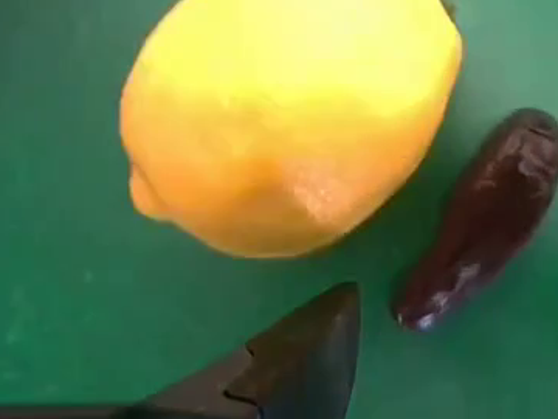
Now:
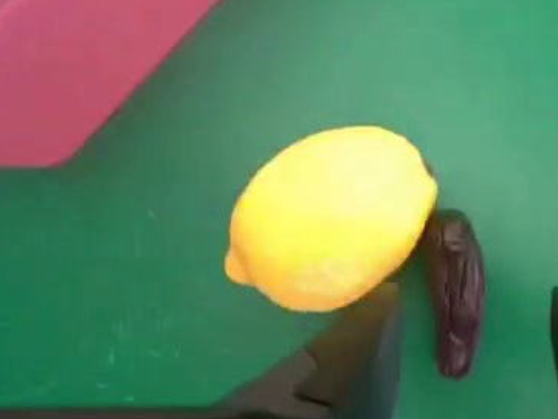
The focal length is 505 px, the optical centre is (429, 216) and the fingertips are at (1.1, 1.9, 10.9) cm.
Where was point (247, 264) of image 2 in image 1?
[157, 189]
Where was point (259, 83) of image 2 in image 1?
out of view
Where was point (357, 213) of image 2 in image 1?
[330, 88]
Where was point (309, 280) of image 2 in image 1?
[262, 210]
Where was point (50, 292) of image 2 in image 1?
out of view
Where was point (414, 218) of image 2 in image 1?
[428, 93]
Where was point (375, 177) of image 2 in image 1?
[358, 23]
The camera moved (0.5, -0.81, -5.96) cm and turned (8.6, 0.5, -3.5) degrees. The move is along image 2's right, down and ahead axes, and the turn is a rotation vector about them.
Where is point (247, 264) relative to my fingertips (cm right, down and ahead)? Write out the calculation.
Match in image 1: (157, 189)
Lens distortion: small
Without the rotation = (157, 189) rotated by (-8.6, -0.5, 3.5) degrees = (151, 248)
Disparity in x = 151 - 247 = -96 px
Pixels from centre = 151 - 429 = -278 px
Depth = (focal length * move right - pixels from centre * move ahead) / disparity = (505 * 0.5 - (-278) * (-5.96)) / (-96) = (252.5 - 1656.88) / (-96) = -1404.38 / (-96) = 14.6 cm
Right of the camera = (x - centre x) * depth / focal length = (247 - 429) * 14.6 / 505 = -5.3 cm
Down from the camera = (y - centre y) * depth / focal length = (264 - 216) * 14.6 / 505 = 1.4 cm
Offset = (right, down, depth) - fingertips = (-5.3, 1.4, 14.6) - (1.1, 1.9, 10.9) = (-6.4, -0.5, 3.7) cm
Between the fingers? no
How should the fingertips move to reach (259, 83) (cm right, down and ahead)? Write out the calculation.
Match in image 1: out of view, so can't triangulate
Estimated depth: about 19.1 cm
Right of the camera = (x - centre x) * depth / focal length = (259 - 429) * 19.1 / 505 = -6.4 cm
Down from the camera = (y - centre y) * depth / focal length = (83 - 216) * 19.1 / 505 = -5.0 cm
Offset = (right, down, depth) - fingertips = (-6.4, -5.0, 19.1) - (1.1, 1.9, 10.9) = (-7.5, -6.9, 8.2) cm
Between the fingers? no
